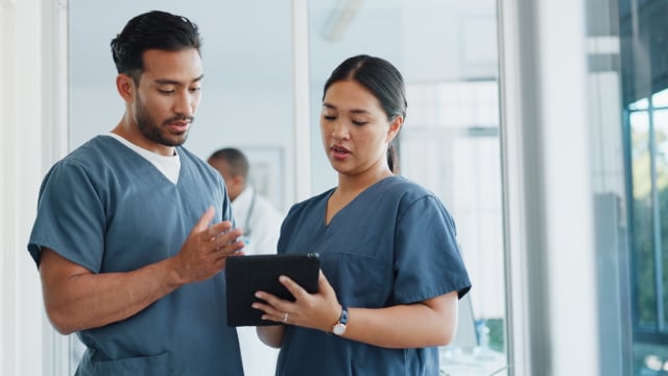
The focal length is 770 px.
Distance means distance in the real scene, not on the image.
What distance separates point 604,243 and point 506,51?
82 cm

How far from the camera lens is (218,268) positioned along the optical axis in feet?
4.66

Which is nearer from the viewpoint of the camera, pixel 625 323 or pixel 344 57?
pixel 625 323

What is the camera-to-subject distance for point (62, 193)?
1458 millimetres

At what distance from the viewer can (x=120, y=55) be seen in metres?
1.57

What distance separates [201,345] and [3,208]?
1.11m

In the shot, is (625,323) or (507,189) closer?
(625,323)

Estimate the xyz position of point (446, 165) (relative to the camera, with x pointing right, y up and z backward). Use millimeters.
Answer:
(427, 85, -2941)

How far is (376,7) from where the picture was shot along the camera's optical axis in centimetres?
291

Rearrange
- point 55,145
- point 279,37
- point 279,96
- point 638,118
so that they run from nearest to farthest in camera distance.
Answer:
point 638,118 → point 55,145 → point 279,37 → point 279,96

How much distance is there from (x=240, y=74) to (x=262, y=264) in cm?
574

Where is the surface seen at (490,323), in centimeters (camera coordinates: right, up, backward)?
(59, -51, -292)

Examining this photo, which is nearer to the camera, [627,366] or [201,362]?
[201,362]

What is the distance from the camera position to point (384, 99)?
1497 millimetres

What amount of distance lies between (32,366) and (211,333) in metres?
1.19

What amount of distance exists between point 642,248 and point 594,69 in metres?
0.63

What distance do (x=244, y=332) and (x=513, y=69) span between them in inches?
55.1

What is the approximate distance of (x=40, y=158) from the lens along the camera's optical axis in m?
2.59

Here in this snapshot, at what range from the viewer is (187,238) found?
56.4 inches

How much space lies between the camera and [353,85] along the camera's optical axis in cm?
149

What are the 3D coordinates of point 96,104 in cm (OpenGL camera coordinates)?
(-84, 29, -273)

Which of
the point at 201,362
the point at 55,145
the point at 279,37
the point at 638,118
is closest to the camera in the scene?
the point at 201,362

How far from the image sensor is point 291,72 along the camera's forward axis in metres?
2.78
